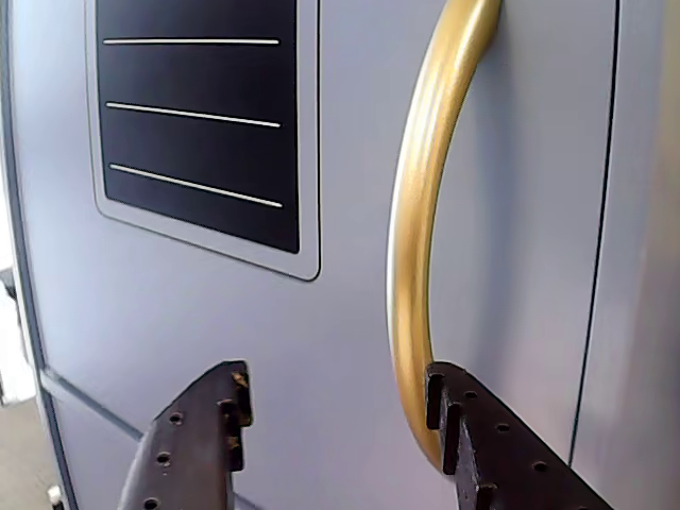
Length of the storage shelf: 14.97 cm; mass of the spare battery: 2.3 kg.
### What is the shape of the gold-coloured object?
A curved, bow-like arc

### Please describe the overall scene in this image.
A dark two-fingered gripper extends from the bottom of the view towards a smooth, grey surface fitted with a curved, gold handle. To the left of the handle is a dark rectangular panel crossed by light horizontal lines. A bright area and a strip of floor are partly visible at the far left edge.

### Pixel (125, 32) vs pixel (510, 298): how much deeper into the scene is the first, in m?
0.099

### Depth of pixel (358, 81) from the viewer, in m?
0.211

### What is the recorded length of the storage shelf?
14.97 cm

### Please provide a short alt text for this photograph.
A robotic gripper is positioned near a gold handle on a grey panel.

